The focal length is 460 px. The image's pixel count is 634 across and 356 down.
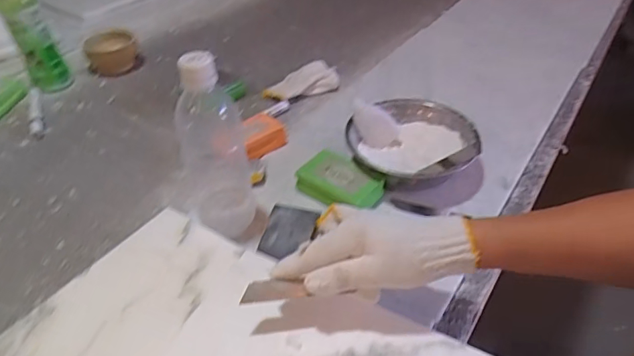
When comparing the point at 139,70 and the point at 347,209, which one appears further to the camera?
the point at 139,70

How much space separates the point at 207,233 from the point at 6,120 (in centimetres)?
46.1

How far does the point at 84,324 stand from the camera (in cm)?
41.7

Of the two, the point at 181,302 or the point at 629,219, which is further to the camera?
the point at 181,302

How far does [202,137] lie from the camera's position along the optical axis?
1.518ft

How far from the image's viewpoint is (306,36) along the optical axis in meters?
0.969

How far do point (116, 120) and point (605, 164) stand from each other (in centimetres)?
165.2

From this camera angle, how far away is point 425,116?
2.099 ft

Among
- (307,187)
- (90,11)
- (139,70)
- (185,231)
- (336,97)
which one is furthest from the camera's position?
(90,11)

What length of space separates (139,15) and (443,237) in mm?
913

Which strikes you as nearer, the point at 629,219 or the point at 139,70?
the point at 629,219

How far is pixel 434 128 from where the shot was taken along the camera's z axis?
24.74 inches

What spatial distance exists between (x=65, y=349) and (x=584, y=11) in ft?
3.602

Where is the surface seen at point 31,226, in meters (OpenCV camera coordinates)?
(-0.344, 0.059, 0.558)

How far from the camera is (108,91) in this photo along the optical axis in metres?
0.796

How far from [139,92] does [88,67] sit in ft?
0.449

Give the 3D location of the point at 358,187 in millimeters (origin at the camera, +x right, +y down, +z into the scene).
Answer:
(49, 11, 546)

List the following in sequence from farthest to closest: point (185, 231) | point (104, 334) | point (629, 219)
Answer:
1. point (185, 231)
2. point (104, 334)
3. point (629, 219)

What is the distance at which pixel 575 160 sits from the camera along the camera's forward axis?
1.640 metres

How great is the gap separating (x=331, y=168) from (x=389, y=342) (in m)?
0.231

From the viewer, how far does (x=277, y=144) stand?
25.10 inches

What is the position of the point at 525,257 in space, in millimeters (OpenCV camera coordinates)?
(163, 63, 362)

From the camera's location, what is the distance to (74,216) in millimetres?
573
